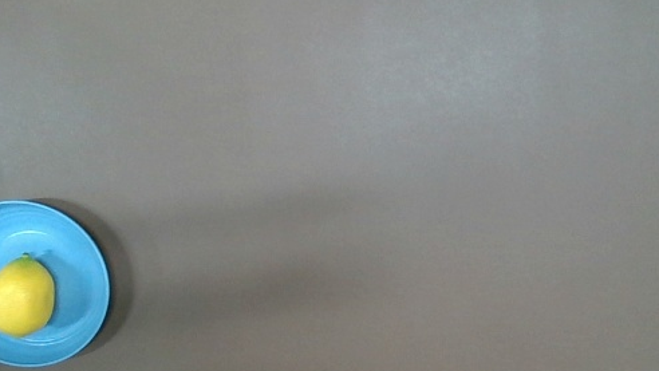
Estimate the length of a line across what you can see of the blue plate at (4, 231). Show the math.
Physical size: about 19.6 cm
Opposite edges: (22, 201), (22, 366)
Size in pixels = 366 - 201 = 165 px
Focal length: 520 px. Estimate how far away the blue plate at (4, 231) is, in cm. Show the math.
Depth = focal length * physical size / size in pixels = 520 * 19.6 / 165 = 61.8 cm
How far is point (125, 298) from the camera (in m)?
0.619
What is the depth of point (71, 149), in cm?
59.4
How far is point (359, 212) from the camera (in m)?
0.606
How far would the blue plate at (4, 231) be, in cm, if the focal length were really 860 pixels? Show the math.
Depth = focal length * physical size / size in pixels = 860 * 19.6 / 165 = 102.2 cm
